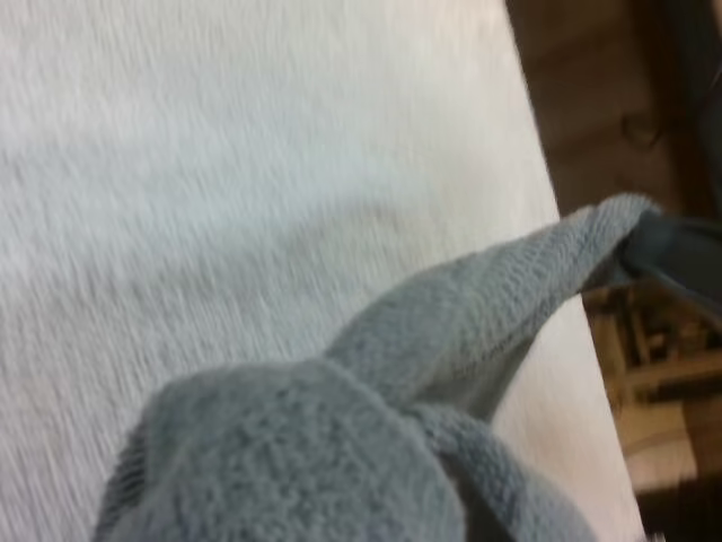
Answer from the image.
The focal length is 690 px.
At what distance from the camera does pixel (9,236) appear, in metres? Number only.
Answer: 0.172
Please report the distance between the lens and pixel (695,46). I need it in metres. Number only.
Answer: 1.145
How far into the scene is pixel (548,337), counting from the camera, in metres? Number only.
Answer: 0.452
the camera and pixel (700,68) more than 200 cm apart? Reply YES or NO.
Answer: NO.
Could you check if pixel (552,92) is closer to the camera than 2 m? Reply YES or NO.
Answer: YES.
